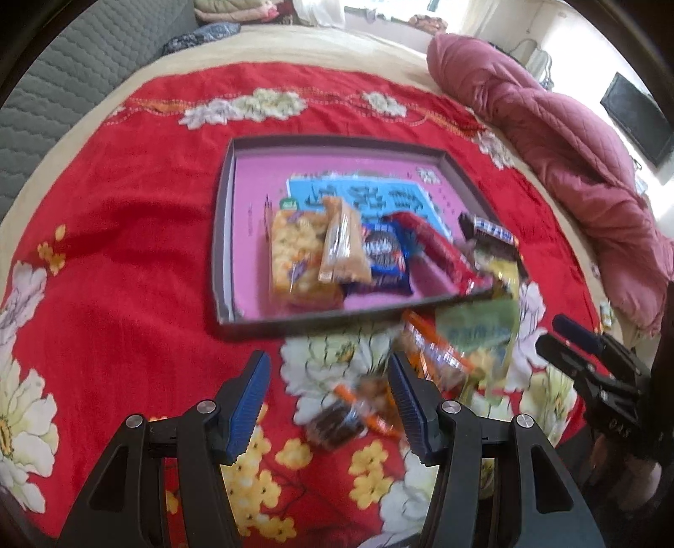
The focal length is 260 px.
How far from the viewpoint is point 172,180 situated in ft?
0.733

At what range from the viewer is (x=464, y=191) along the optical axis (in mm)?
304

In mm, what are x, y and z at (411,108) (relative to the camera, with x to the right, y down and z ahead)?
(165, -371, 423)

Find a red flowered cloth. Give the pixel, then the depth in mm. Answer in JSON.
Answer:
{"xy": [127, 211], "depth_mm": 190}

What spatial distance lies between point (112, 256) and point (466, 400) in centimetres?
35.1

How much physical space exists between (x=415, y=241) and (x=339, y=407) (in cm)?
15.5

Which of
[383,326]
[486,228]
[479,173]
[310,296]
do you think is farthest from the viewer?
[479,173]

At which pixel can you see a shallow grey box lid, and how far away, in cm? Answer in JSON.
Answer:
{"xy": [223, 236], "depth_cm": 20.1}

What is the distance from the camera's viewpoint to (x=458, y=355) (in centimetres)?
17.8

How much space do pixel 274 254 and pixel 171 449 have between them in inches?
5.64

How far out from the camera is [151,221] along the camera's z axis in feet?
0.654

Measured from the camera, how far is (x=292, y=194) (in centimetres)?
25.5

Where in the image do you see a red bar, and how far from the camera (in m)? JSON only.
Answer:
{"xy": [438, 253], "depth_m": 0.205}

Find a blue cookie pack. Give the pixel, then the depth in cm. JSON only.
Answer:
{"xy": [386, 257], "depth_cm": 20.4}

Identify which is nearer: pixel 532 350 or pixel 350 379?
pixel 350 379

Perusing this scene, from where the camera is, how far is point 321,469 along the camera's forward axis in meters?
0.140

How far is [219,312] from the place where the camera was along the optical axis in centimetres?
15.1

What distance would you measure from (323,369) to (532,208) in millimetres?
477

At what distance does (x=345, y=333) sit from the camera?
18.9cm

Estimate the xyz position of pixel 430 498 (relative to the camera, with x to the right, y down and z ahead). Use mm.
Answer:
(73, 155, 135)

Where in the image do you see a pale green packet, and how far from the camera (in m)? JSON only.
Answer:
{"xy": [480, 333], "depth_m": 0.198}

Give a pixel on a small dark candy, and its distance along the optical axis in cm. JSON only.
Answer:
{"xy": [337, 422], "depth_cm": 14.8}

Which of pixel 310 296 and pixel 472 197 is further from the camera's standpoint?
pixel 472 197
